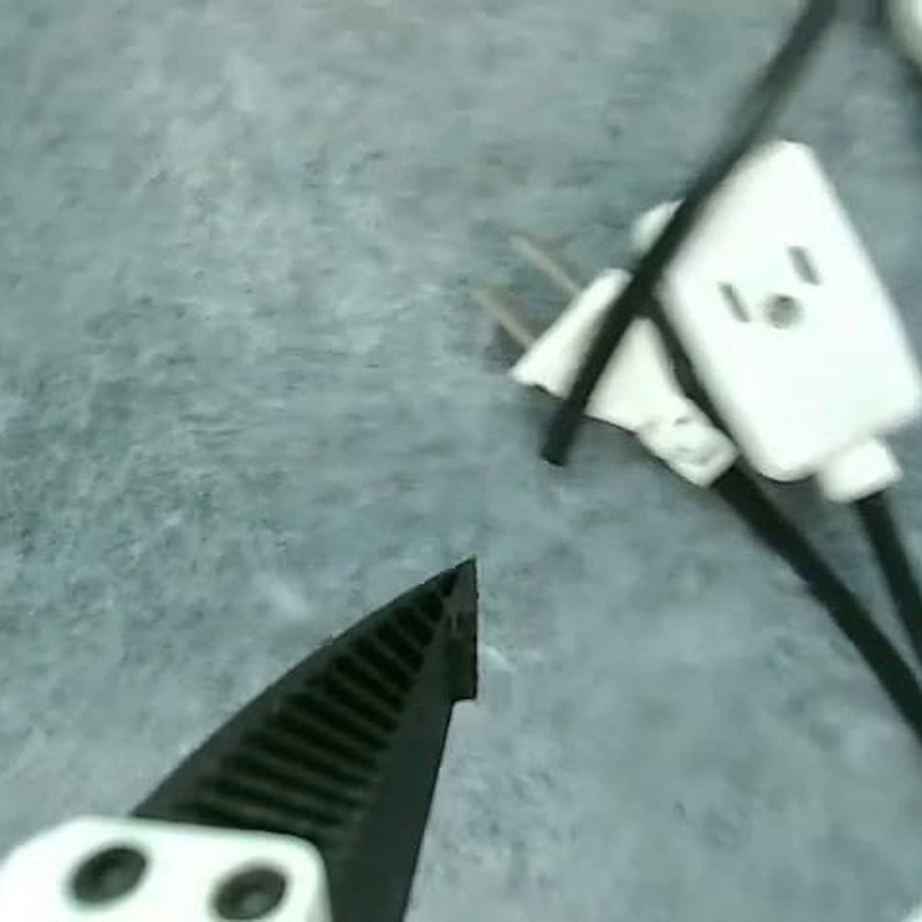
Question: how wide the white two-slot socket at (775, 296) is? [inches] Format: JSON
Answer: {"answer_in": 1.2}

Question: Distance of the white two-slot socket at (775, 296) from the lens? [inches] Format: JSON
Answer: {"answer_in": 5.4}

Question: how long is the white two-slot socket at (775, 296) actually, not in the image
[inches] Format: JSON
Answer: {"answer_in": 1.8}

